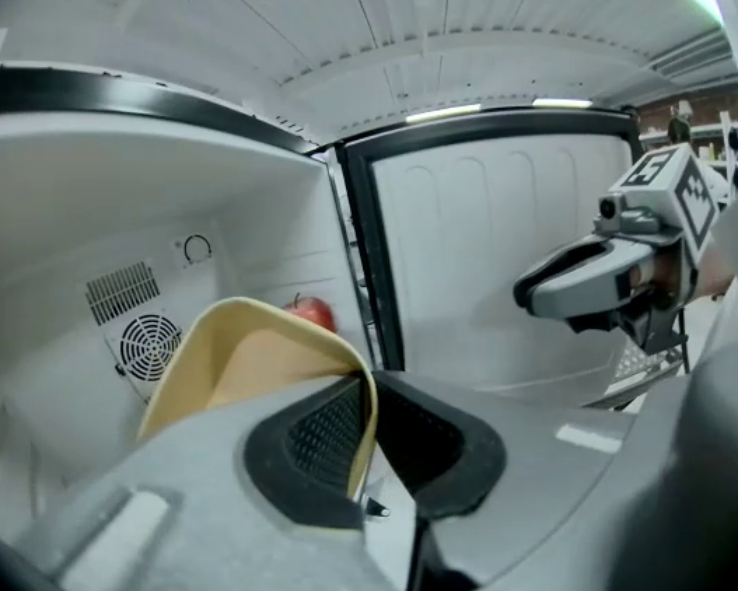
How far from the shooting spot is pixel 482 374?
314 millimetres

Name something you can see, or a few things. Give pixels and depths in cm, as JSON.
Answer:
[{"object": "container", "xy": [237, 364], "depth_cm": 12.9}]

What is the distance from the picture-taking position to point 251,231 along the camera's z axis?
0.290 metres

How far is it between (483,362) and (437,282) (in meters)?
0.153

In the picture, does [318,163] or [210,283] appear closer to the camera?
[318,163]

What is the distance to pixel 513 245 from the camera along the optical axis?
0.227 m

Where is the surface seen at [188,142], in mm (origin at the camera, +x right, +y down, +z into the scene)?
(-97, -79, 73)

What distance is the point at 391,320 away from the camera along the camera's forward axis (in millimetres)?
296

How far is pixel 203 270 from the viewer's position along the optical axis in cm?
27.3

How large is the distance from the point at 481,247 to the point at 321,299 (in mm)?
233

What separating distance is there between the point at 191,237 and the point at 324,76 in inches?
120.76

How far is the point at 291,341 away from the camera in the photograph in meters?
0.123

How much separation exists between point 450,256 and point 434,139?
14.1cm

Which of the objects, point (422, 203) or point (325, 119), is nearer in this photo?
point (422, 203)

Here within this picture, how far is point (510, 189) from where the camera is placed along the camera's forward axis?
0.200 meters

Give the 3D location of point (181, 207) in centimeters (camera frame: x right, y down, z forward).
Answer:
(-21.8, -9.5, 18.2)

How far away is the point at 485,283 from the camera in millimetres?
256

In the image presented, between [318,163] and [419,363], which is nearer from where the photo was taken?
[318,163]
